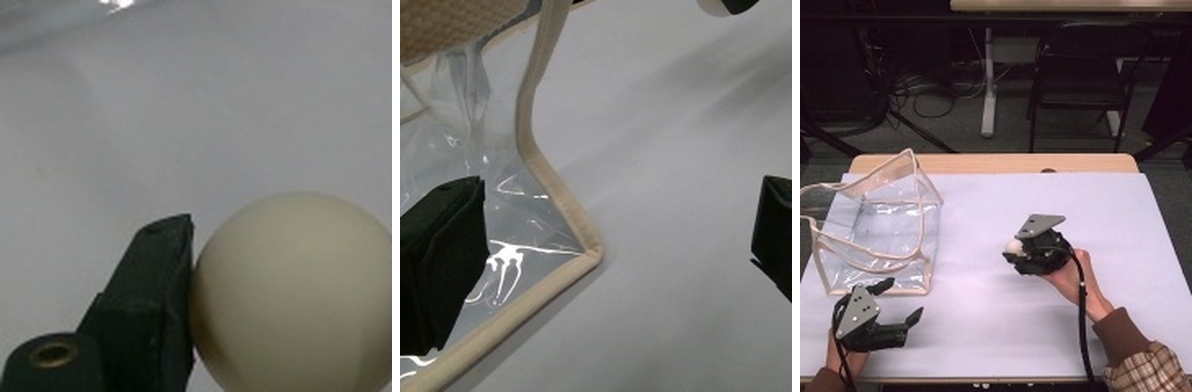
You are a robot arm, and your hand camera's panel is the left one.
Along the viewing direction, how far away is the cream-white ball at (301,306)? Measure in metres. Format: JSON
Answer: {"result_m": 0.075}
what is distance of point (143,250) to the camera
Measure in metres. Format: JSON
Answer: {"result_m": 0.089}
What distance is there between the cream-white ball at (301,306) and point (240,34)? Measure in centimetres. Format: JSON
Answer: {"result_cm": 19.9}
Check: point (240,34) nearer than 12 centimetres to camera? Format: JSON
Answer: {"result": false}
